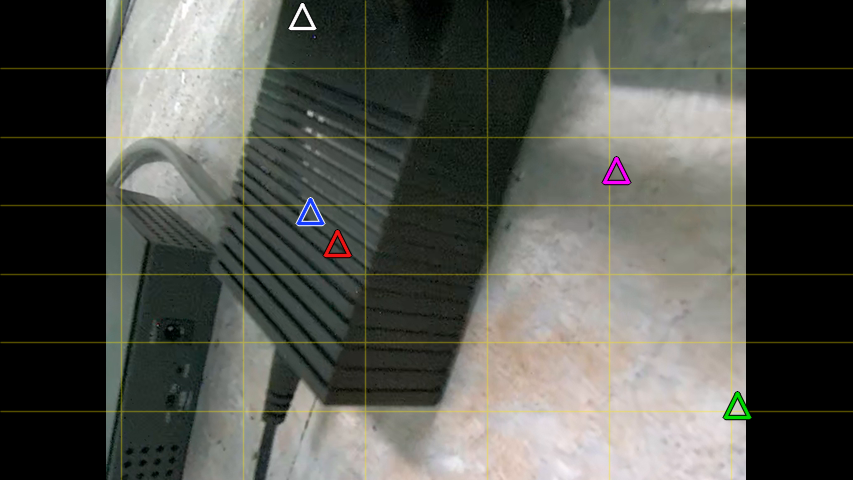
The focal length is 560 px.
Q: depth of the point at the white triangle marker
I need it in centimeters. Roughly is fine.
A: Around 13cm.
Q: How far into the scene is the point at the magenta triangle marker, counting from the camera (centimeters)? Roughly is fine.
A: Approximately 9cm.
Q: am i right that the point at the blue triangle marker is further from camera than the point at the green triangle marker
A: yep
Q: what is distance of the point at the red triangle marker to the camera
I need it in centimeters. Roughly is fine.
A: 11cm or so.
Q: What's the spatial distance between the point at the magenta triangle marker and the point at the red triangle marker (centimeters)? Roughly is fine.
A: Close to 5cm.
